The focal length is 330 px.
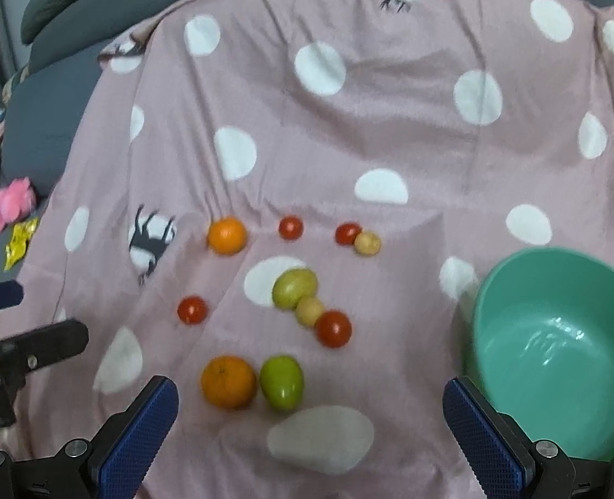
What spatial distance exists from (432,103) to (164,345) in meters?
0.395

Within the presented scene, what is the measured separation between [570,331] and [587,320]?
0.073 feet

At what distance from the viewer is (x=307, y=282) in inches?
11.31

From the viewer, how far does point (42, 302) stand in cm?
36.3

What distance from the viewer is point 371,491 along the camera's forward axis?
0.146m

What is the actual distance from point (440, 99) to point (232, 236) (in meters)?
0.296

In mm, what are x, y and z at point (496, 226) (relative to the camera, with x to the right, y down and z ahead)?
(211, -30, 328)

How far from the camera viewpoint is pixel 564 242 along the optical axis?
0.302 m

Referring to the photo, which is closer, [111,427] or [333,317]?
[111,427]

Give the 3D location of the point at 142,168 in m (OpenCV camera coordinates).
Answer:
(-0.229, -0.118, 0.416)

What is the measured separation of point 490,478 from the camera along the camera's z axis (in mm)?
62

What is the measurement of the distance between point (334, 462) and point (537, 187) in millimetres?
408

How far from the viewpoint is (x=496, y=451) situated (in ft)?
0.204

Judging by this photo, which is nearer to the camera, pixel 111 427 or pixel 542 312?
pixel 111 427

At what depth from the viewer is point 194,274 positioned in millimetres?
328

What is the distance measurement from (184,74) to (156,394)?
1.569ft

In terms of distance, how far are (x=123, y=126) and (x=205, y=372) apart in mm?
453

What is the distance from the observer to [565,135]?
13.03 inches

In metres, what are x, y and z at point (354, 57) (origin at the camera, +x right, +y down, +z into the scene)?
(0.056, -0.237, 0.358)

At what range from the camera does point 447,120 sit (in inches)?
14.30

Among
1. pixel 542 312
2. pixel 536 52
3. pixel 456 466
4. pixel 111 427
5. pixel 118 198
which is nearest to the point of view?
pixel 111 427

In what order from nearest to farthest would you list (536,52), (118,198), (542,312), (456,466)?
(456,466) < (542,312) < (536,52) < (118,198)

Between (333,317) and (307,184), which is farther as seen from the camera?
(307,184)
